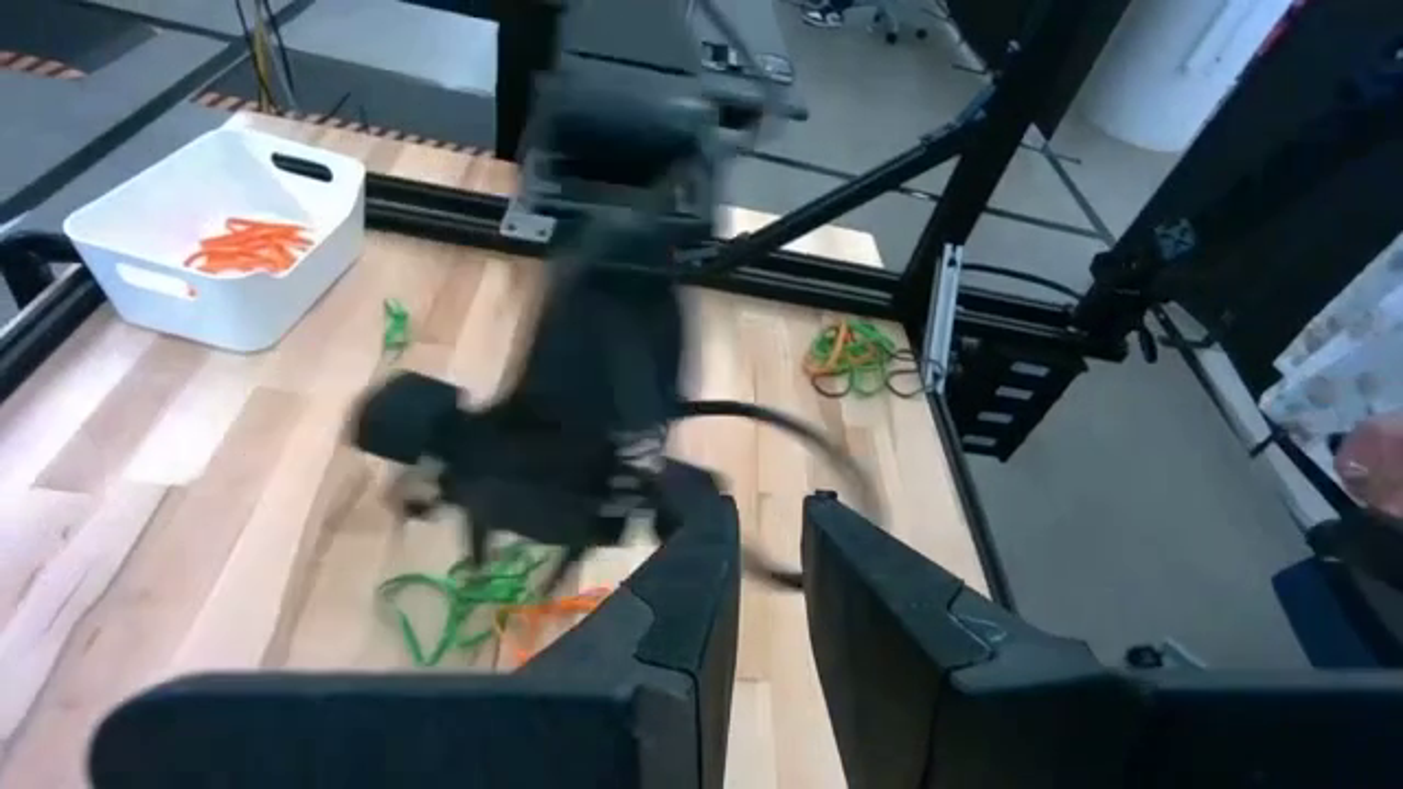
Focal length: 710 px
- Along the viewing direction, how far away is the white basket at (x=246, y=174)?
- 64.8 cm
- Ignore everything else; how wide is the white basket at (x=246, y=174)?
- 22.3 cm
